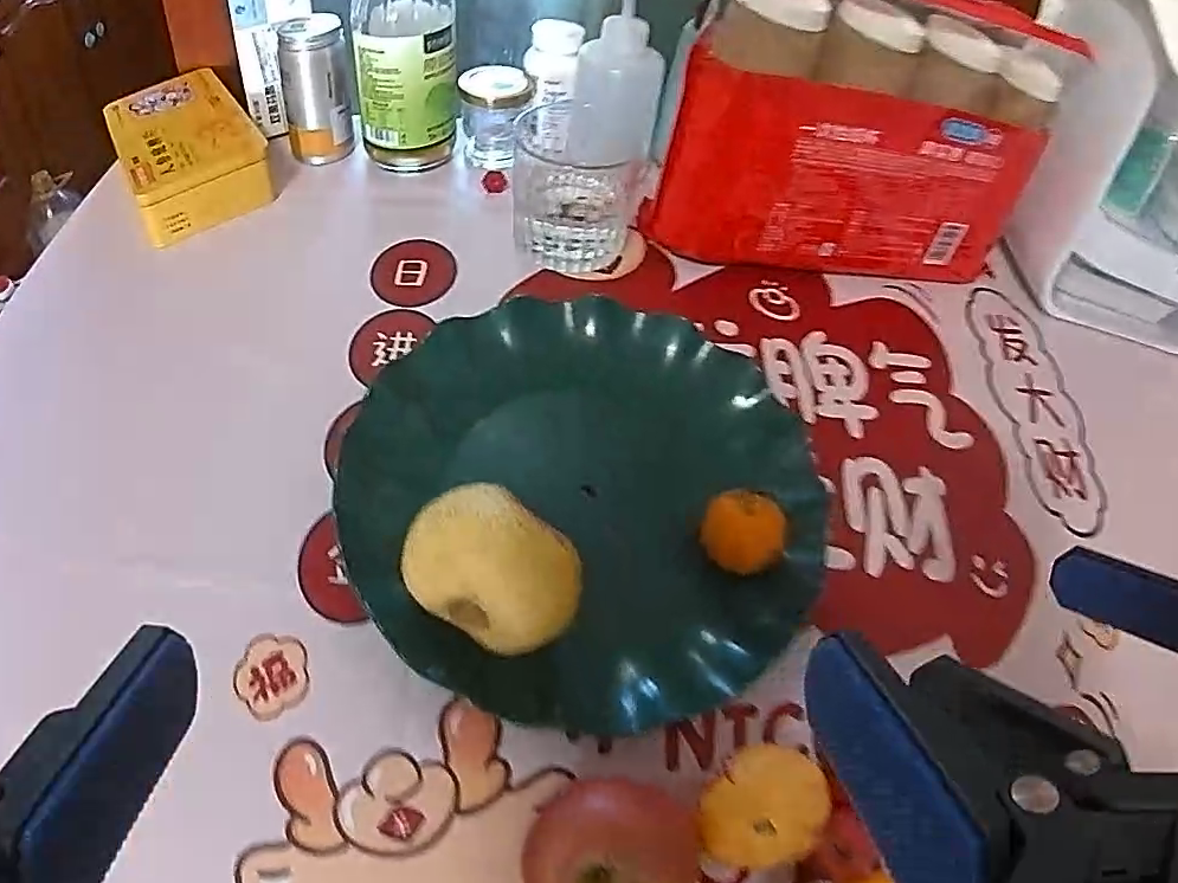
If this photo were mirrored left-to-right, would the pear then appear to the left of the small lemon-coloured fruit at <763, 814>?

no

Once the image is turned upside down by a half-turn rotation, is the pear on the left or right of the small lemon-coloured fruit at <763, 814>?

right

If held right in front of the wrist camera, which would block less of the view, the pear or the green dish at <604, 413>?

the pear

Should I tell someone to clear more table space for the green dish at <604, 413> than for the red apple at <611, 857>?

yes

